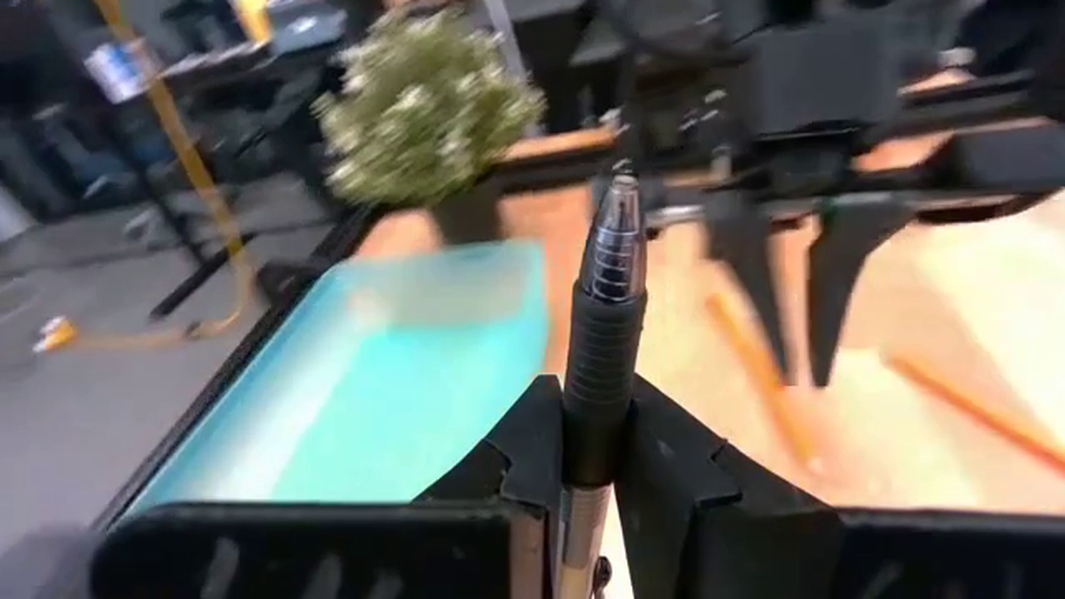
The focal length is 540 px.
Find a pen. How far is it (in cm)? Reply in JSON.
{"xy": [611, 282], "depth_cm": 7.5}
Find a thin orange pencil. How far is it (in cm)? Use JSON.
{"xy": [1000, 421], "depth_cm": 27.6}
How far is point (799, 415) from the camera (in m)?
0.311
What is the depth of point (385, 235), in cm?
62.7
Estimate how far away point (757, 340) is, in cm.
36.5
